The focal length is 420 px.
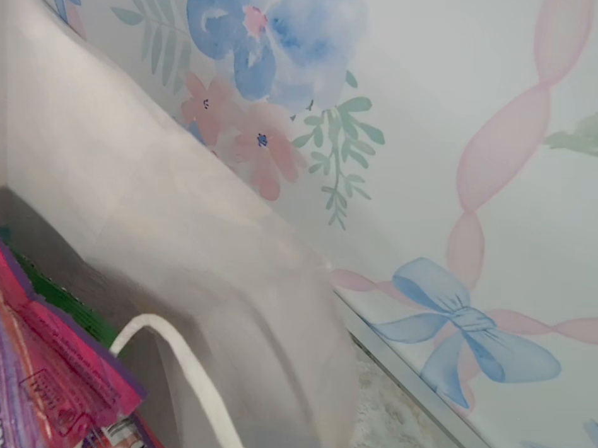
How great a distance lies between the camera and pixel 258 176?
0.452m

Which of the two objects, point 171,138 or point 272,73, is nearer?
point 171,138

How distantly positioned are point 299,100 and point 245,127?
65mm

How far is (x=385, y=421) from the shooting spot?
0.434 meters

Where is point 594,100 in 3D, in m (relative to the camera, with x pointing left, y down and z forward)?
(-0.158, -0.064, 0.312)

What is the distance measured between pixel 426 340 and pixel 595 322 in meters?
0.129

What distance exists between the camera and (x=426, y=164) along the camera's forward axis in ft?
1.226

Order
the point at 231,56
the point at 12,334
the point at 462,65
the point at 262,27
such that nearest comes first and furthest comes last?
the point at 12,334 < the point at 462,65 < the point at 262,27 < the point at 231,56

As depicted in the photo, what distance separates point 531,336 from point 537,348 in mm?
12

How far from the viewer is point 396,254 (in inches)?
17.07

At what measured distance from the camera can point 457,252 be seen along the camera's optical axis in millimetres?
405

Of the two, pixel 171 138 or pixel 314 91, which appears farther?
pixel 314 91

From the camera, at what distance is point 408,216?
0.406 metres

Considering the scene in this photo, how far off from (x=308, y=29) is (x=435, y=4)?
0.279 ft

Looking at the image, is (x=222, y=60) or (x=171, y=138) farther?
(x=222, y=60)

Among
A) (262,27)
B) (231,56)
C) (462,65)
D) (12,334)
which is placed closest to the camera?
(12,334)

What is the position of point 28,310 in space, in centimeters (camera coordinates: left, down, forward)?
(9.2, 2.8, 12.7)

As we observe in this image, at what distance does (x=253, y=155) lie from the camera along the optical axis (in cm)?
44.0

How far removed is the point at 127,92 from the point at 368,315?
41.1cm

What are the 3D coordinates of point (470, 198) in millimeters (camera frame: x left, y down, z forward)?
(-119, -16, 375)

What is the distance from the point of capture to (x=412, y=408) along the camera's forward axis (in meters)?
0.457

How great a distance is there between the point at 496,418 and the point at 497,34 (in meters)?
0.347

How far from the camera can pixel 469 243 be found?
0.396m
